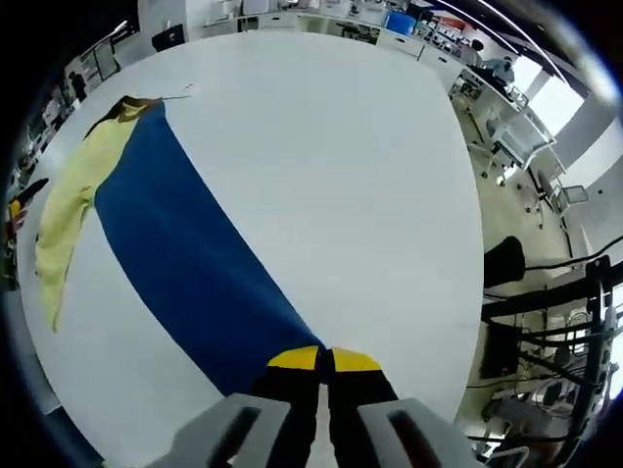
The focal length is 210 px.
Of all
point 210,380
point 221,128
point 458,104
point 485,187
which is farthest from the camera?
point 458,104

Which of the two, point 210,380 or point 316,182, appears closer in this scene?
point 210,380

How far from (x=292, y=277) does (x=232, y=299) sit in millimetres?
44

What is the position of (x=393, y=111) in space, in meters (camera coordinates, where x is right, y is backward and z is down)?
(0.115, -0.244, -0.180)

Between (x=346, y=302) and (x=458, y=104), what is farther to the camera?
(x=458, y=104)

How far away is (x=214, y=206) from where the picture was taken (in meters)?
0.155

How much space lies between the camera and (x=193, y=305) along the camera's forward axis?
0.121 meters

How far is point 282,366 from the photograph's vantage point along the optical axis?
0.267 ft

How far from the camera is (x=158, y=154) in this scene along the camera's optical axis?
0.576 feet

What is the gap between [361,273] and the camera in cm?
14.3

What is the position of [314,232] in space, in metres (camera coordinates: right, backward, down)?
(0.003, -0.153, -0.001)

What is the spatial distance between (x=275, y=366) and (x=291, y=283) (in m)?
0.062

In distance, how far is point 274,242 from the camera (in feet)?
0.482

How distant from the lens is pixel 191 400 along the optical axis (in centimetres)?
9.2

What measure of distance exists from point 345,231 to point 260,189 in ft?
0.253

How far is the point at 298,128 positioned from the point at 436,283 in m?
0.203

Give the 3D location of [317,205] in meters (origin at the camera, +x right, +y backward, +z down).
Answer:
(0.005, -0.163, -0.023)

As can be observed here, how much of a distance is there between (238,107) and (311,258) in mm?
217

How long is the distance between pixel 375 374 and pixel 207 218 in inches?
6.09

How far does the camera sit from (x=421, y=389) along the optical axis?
0.108m

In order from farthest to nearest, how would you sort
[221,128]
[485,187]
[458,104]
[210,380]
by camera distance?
[458,104] > [485,187] > [221,128] > [210,380]

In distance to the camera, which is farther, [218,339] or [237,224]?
[237,224]

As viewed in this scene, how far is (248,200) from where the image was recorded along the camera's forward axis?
160mm
